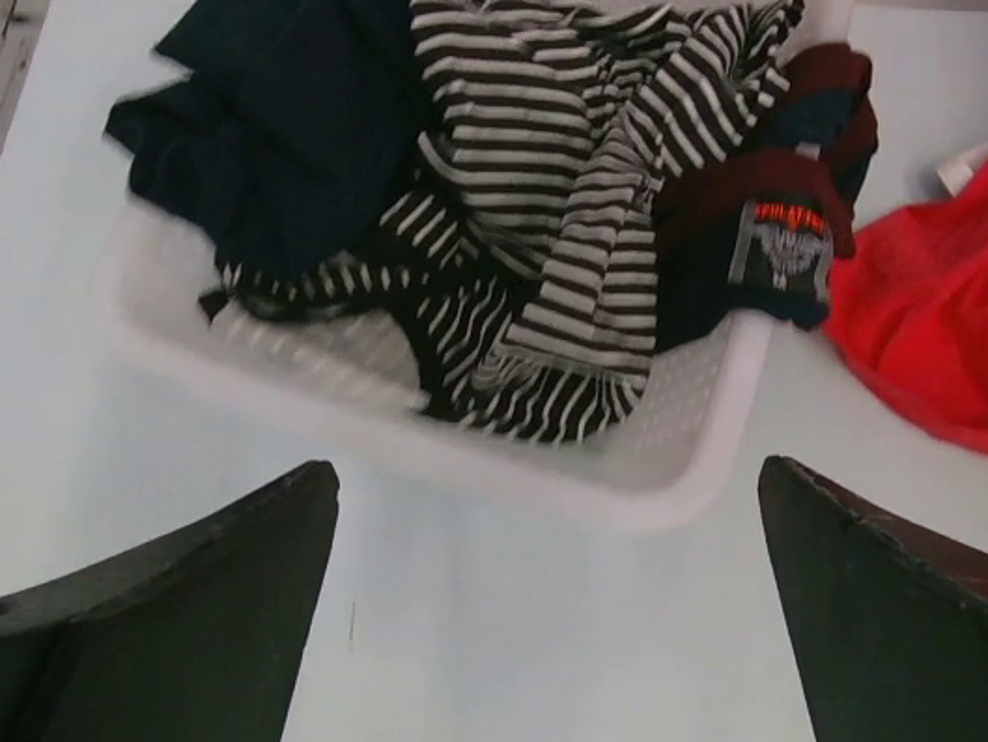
<question>Do your fingertips sit right of the white basket near column 647, row 477?
[A] No
[B] Yes</question>
<answer>A</answer>
<question>Moving forward 4.8 cm, would the gripper's fingertips go farther than the white basket near column 647, row 477?
[A] Yes
[B] No</question>
<answer>B</answer>
